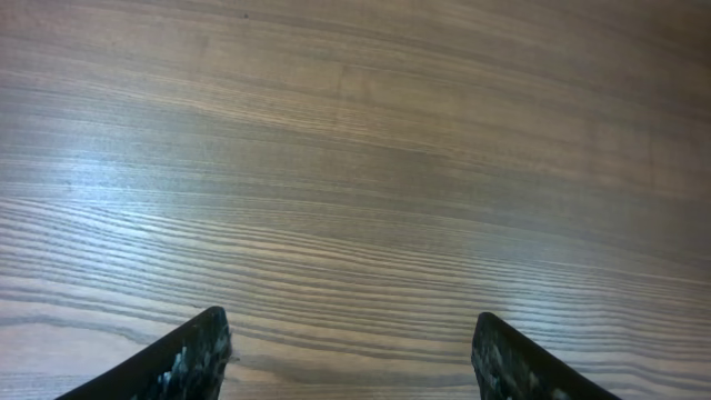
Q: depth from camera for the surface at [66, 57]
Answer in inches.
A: 15.1in, roughly.
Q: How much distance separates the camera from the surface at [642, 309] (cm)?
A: Looks like 46.6cm.
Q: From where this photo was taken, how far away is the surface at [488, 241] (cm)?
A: About 44.1cm from the camera.
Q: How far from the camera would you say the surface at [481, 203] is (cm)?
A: Depth: 45.1cm.
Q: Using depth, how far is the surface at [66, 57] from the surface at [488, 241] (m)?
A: Straight line: 0.519m.
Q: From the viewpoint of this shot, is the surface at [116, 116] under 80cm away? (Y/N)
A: Y
